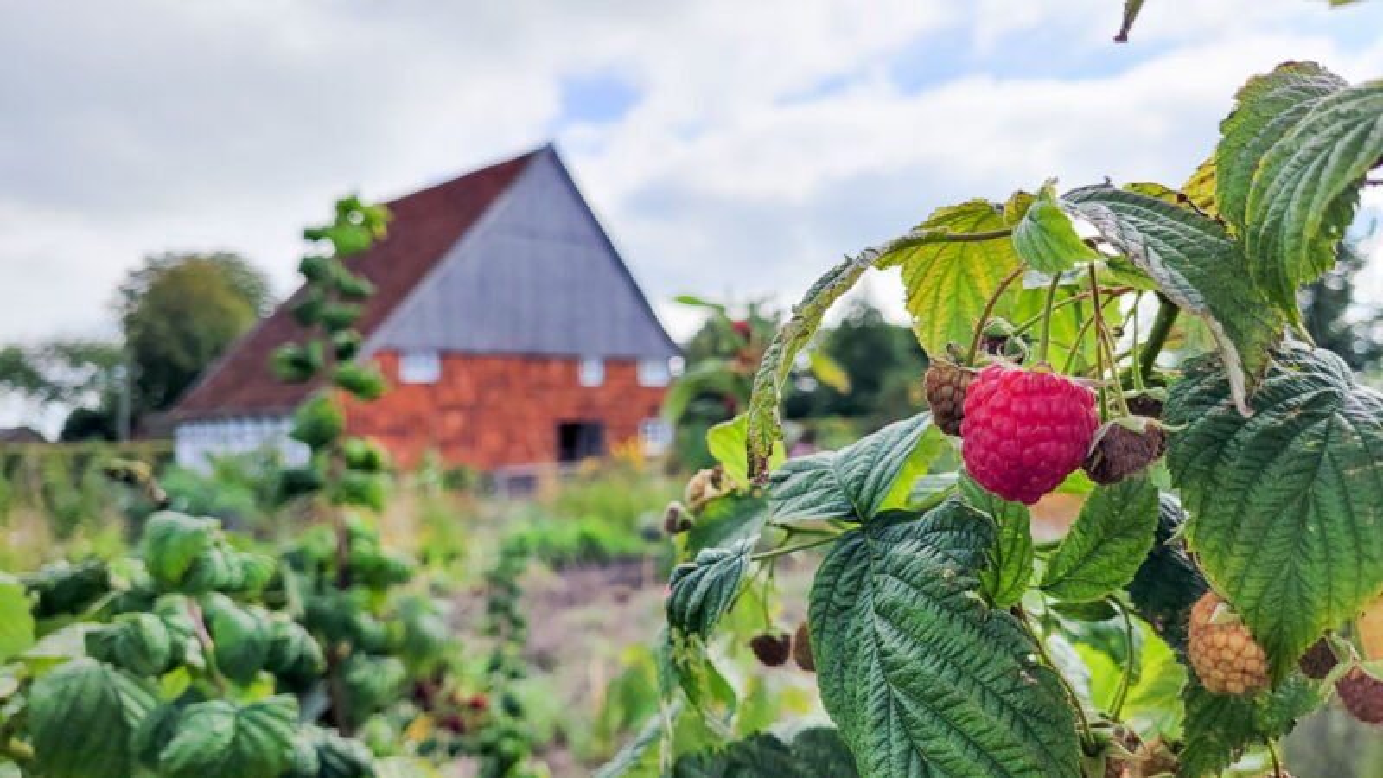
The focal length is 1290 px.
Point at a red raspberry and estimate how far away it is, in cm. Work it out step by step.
Location: (1026, 431)
Endpoints: (970, 474), (1083, 386)
Apparent span = √((1083 − 970)² + (474 − 386)²) = 143 px
Actual span ≈ 2.3 cm
Depth = focal length × actual span / apparent span = 1290 × 2.3 / 143 = 20.7 cm
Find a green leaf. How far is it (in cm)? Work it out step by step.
Location: (804, 334)
Endpoints: (749, 478), (922, 227)
Apparent span = √((922 − 749)² + (478 − 227)²) = 305 px
Actual span ≈ 4.9 cm
Depth = focal length × actual span / apparent span = 1290 × 4.9 / 305 = 20.7 cm
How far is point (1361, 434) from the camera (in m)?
0.204
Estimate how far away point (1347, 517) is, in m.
0.203
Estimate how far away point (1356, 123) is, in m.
0.202
